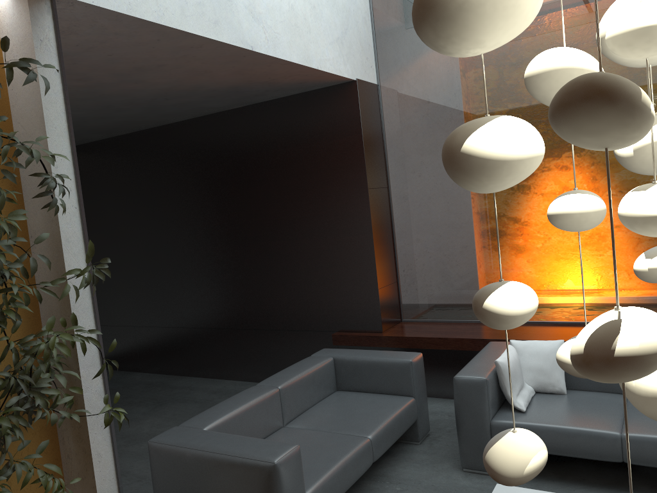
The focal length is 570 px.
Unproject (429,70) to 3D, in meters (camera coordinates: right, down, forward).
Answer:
(0.96, -1.67, 5.41)

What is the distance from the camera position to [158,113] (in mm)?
5861

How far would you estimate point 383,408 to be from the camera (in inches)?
160

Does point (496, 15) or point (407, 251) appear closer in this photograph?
point (496, 15)

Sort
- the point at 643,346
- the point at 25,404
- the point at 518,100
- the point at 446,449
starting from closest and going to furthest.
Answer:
the point at 643,346
the point at 25,404
the point at 446,449
the point at 518,100

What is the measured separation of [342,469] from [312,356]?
1.43m

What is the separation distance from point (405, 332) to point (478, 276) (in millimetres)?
871

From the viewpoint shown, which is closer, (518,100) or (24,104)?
(24,104)

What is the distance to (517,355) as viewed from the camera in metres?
3.96

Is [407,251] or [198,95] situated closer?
[198,95]

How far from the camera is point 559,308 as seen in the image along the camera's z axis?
5.07 meters

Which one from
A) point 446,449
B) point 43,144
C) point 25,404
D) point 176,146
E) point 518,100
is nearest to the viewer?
point 25,404

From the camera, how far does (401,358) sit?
14.2ft

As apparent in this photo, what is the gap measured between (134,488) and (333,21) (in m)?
4.09

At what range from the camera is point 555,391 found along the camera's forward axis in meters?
3.96

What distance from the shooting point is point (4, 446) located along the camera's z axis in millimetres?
2328

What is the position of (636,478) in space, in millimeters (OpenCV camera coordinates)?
(1897, 1427, 3501)

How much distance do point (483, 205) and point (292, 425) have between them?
270 centimetres

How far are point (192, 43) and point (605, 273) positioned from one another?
3770 millimetres

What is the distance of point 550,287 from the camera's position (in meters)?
5.09

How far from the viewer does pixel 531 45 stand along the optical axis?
4931 mm

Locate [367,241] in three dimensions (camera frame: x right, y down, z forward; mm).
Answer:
(370, -52, 5425)

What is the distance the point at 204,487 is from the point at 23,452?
898mm
